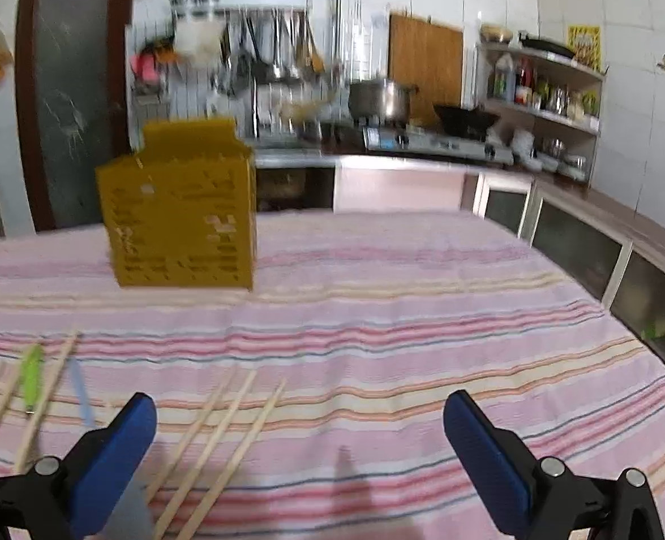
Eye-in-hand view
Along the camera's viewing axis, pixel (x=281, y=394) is 0.22 metres out.
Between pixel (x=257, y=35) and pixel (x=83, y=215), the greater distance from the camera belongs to pixel (x=83, y=215).
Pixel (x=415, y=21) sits 1.41 metres from the camera.
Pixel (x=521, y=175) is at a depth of 1.32 metres.
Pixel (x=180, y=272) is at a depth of 0.33 metres.
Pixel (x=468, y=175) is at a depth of 1.30 metres.
